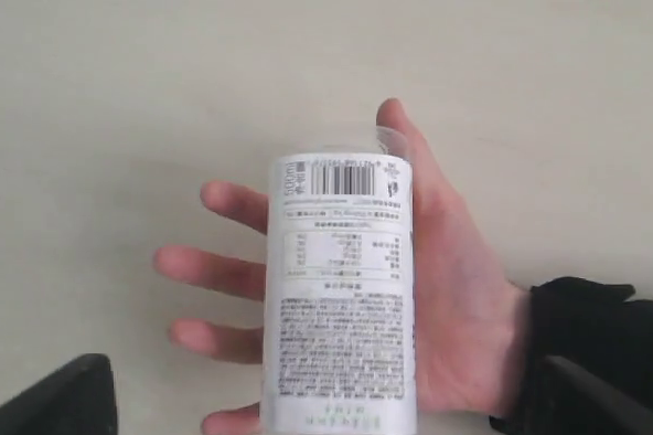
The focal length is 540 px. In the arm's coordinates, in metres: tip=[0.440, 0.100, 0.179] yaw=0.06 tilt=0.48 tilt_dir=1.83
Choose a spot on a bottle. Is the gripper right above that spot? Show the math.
Bottle: pixel (343, 310)
Spot straight below the gripper: (330, 367)
Offset right in the picture ≈ 0.004 m
Offset up in the picture ≈ 0.016 m
Picture right, in the arm's axes = (cos(yaw), sin(yaw)) = (cos(0.06), sin(0.06)) = (0.998, 0.060)
Picture up, in the arm's axes = (-sin(yaw), cos(yaw)) = (-0.060, 0.998)
Move = offset right × picture right + offset up × picture up = 0.004 × (0.998, 0.060) + 0.016 × (-0.060, 0.998) = (0.003, 0.016) m
Target = tip + move = (0.440, 0.100) + (0.003, 0.016) = (0.443, 0.116) m
Distance to move = √(0.003² + 0.016²) = 0.016 m
Lined up (within 0.02 m)? 0.016 < 0.02, so yes
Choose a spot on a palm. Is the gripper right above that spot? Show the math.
Palm: pixel (461, 321)
Spot straight below the gripper: (330, 367)
Offset right in the picture ≈ 0.049 m
Offset up in the picture ≈ 0.012 m
Picture right, in the arm's axes = (cos(yaw), sin(yaw)) = (cos(0.06), sin(0.06)) = (0.998, 0.060)
Picture up, in the arm's axes = (-sin(yaw), cos(yaw)) = (-0.060, 0.998)
Move = offset right × picture right + offset up × picture up = 0.049 × (0.998, 0.060) + 0.012 × (-0.060, 0.998) = (0.048, 0.015) m
Target = tip + move = (0.440, 0.100) + (0.048, 0.015) = (0.488, 0.115) m
Distance to move = √(0.048² + 0.015²) = 0.050 m
Lined up (within 0.02 m)? 0.050 ≥ 0.02, so no
